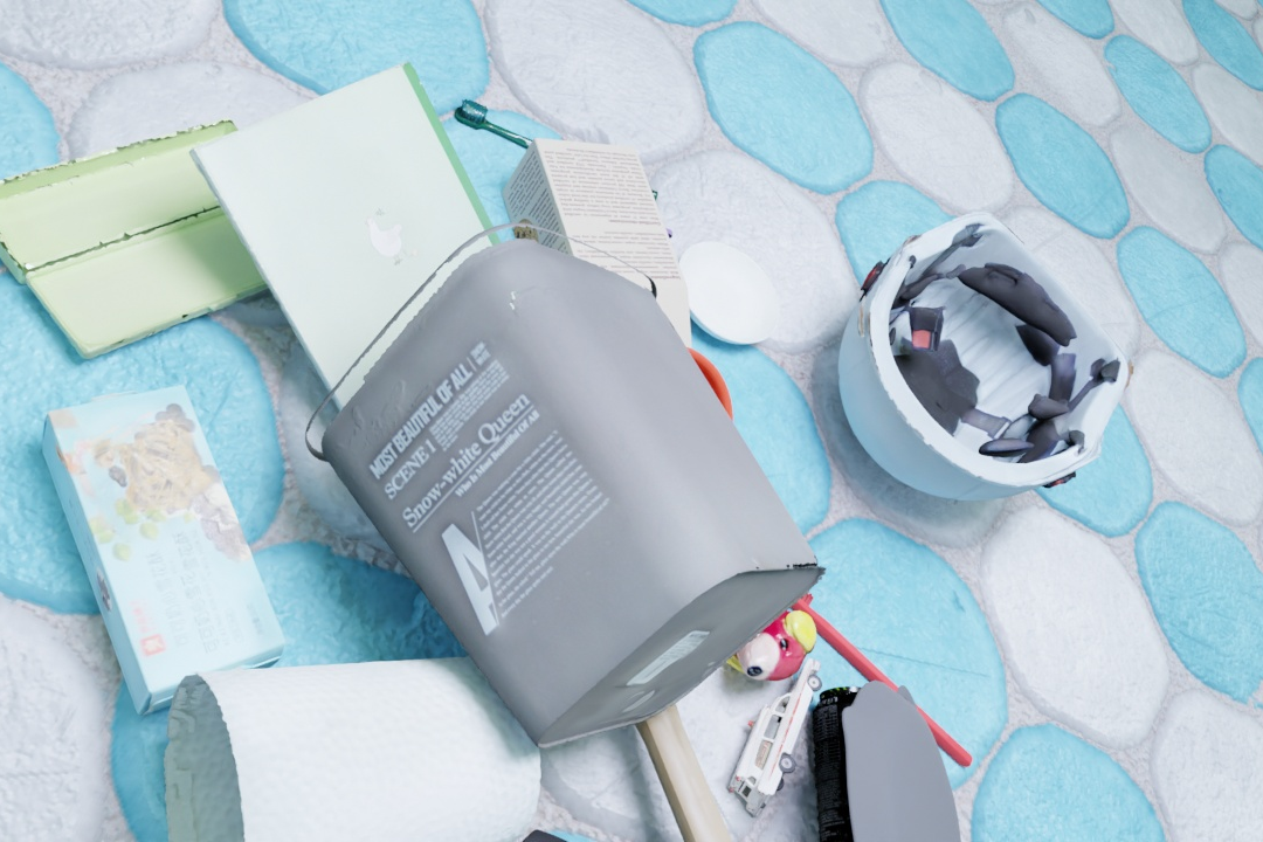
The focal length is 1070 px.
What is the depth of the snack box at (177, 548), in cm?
60.2
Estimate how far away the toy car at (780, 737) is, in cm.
75.6
